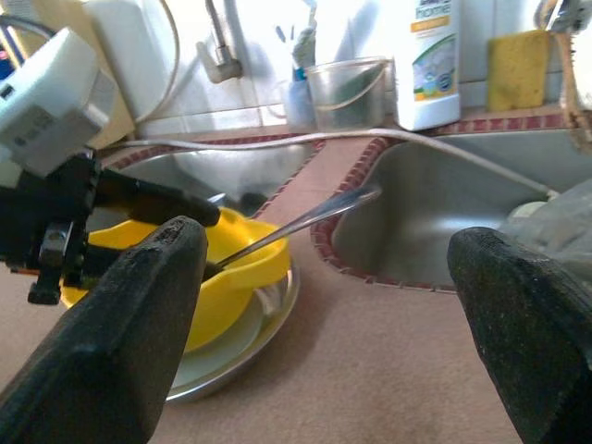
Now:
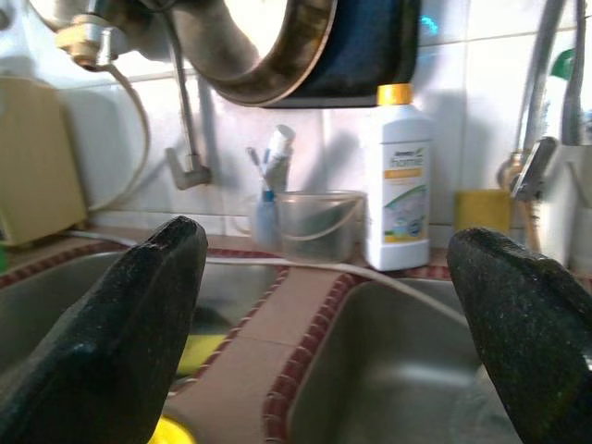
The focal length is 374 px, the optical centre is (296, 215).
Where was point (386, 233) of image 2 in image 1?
[415, 91]
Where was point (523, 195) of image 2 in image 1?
[559, 26]
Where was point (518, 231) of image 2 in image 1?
[556, 75]
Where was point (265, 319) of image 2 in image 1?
[306, 177]
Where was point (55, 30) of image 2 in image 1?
out of view
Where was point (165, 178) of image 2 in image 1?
[199, 76]
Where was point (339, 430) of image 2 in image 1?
[382, 271]
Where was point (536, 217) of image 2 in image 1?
[574, 51]
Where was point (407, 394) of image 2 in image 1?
[443, 243]
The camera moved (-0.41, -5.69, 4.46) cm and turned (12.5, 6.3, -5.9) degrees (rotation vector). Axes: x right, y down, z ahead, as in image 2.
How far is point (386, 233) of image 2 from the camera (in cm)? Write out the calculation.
Match in image 1: (415, 91)
Lens distortion: small
With the camera's turn undone = (415, 91) rotated by (-12.5, -6.3, 5.9) degrees = (374, 189)
Shift in y = 189 − 233 = -44 px
Pixels from centre = 189 − 215 = -26 px
Depth = (focal length × move down − pixels from centre × move ahead) / shift = (374 × (-5.69) − (-26) × 4.46) / (-44) = (-2128.06 − (-115.96)) / (-44) = -2012.1 / (-44) = 45.7 cm
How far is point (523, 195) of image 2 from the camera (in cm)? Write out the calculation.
Match in image 1: (559, 26)
Lens distortion: small
With the camera's turn undone = (559, 26) rotated by (-12.5, -6.3, 5.9) degrees = (498, 150)
Shift in y = 150 − 195 = -45 px
Pixels from centre = 150 − 215 = -65 px
Depth = (focal length × move down − pixels from centre × move ahead) / shift = (374 × (-5.69) − (-65) × 4.46) / (-45) = (-2128.06 − (-289.9)) / (-45) = -1838.16 / (-45) = 40.8 cm
